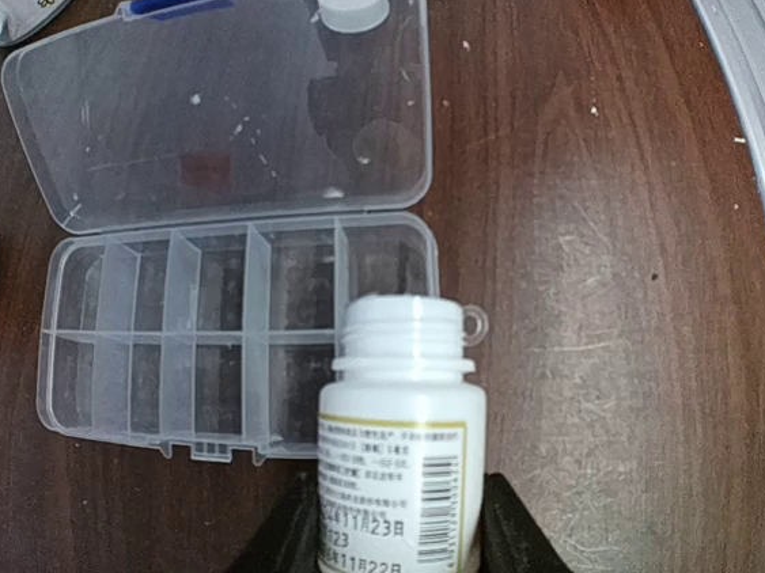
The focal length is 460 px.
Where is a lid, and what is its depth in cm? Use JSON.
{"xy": [220, 101], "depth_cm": 11.6}
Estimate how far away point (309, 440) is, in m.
0.123
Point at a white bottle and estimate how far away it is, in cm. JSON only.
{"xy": [401, 420], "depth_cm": 7.3}
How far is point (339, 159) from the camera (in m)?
0.141
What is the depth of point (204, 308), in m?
0.135
